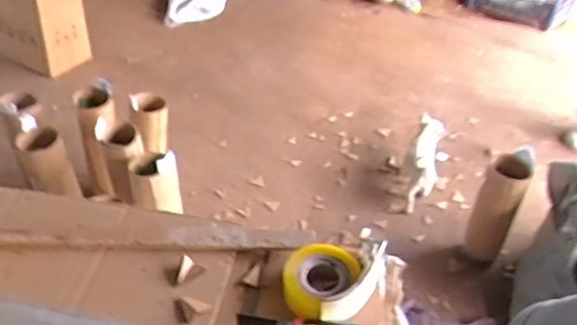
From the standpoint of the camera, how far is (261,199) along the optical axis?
216.3 cm

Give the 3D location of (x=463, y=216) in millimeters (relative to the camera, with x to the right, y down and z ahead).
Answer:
(638, 197, 2151)

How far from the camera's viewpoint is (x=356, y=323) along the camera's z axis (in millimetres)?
910

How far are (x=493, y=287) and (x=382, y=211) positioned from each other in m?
0.475

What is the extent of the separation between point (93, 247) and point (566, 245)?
1.278 m

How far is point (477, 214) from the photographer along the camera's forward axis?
1774 millimetres

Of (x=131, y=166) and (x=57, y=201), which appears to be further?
(x=131, y=166)

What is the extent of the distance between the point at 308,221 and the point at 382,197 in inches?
12.34

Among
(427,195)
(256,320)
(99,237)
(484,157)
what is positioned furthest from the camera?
(484,157)

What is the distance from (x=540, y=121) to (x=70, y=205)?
213.8 centimetres

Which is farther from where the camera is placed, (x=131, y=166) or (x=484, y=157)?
(x=484, y=157)

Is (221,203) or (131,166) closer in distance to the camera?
(131,166)

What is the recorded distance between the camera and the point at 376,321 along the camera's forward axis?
36.82 inches

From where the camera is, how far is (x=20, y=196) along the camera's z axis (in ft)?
3.600

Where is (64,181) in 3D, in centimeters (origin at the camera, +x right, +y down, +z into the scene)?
(-69.1, 5.7, 181.7)

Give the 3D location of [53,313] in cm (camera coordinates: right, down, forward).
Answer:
(-35.5, 22.8, 88.7)

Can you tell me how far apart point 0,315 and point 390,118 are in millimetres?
1918

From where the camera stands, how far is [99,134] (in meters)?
1.751

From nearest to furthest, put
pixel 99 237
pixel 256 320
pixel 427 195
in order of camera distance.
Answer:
pixel 256 320 → pixel 99 237 → pixel 427 195

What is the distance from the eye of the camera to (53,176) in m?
1.823

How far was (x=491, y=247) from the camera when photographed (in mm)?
1838

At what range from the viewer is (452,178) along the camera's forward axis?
87.92 inches

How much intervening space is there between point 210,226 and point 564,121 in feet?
6.762
